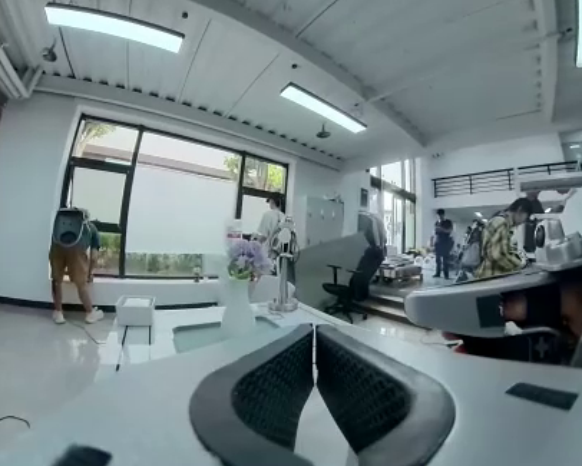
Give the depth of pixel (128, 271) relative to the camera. It's about 2712 millimetres away.
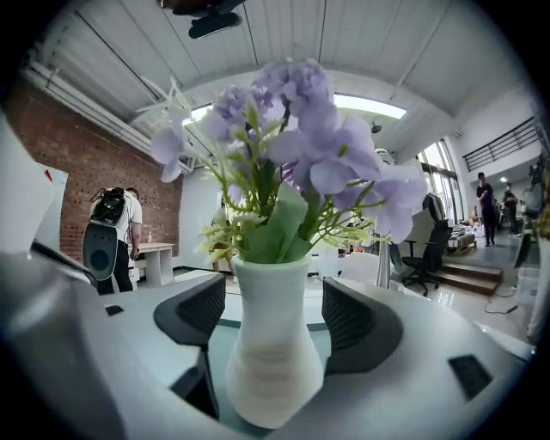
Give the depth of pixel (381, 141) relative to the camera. It's about 2203 millimetres away.
